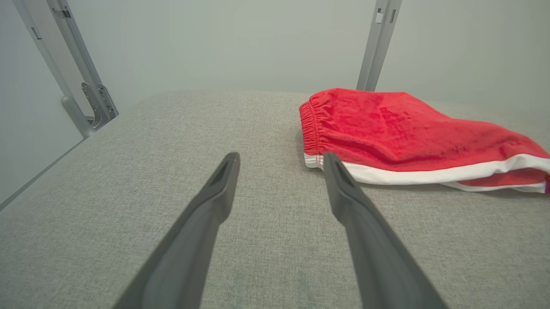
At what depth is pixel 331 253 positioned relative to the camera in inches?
6.52

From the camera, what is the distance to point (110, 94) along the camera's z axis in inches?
29.73

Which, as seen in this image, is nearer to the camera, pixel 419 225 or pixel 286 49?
pixel 419 225

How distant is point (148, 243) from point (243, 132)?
164 millimetres

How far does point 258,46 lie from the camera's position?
62.3 cm

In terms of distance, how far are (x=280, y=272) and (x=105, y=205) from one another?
0.581ft

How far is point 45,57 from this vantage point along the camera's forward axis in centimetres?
55.5

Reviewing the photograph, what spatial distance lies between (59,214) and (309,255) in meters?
0.236

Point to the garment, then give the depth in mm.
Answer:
(386, 124), 235 mm

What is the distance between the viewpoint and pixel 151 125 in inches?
12.04

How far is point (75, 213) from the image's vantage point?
0.625 ft

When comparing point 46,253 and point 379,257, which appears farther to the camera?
point 46,253

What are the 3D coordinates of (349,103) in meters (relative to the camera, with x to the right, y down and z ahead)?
(0.084, -0.052, 0.240)

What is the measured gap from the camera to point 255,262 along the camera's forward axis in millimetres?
161

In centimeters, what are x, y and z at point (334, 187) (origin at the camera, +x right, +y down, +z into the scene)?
(2.5, 1.6, 8.9)

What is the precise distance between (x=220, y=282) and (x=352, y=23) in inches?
25.94

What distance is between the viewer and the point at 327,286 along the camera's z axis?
149 millimetres

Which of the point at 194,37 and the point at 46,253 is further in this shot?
the point at 194,37
